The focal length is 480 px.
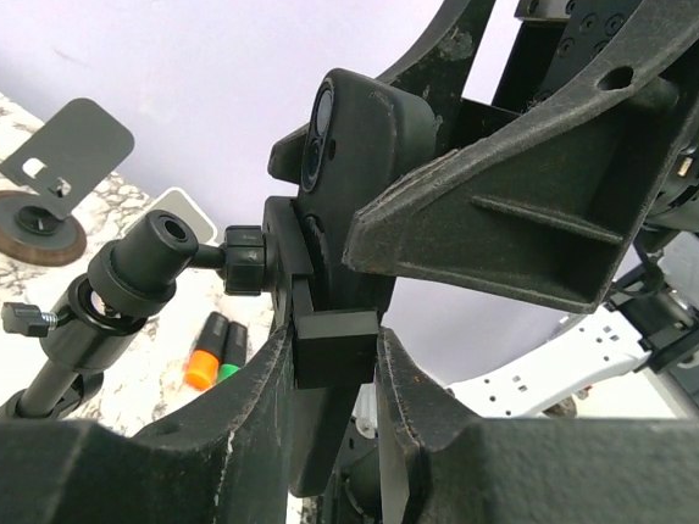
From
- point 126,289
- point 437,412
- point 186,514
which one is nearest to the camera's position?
point 186,514

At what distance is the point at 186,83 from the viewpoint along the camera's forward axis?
1.961 feet

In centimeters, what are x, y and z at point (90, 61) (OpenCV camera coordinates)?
(-31.3, -24.3, 58.7)

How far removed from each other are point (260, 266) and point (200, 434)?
10.5cm

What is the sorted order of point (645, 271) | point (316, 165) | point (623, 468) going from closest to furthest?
point (623, 468)
point (316, 165)
point (645, 271)

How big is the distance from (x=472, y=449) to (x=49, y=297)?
0.469 metres

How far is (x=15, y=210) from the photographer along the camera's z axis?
448 mm

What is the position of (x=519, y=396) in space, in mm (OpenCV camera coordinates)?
(155, 123, 429)

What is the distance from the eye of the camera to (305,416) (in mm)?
165

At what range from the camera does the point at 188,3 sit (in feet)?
1.826

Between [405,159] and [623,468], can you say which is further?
[405,159]

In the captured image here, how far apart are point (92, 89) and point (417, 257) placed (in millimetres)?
620

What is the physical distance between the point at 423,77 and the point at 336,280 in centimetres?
10.1

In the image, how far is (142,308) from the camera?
0.153 meters

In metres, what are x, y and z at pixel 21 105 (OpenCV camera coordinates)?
(-0.409, -0.195, 0.605)

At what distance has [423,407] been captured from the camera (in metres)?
0.083

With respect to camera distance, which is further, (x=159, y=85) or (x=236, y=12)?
(x=159, y=85)

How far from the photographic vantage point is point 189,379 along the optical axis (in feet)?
1.481

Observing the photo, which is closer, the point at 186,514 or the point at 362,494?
the point at 186,514

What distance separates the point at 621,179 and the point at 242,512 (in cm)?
13.1

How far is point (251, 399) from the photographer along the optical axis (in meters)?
0.089

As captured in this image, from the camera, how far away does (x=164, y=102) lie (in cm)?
60.9

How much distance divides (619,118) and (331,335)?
0.329ft
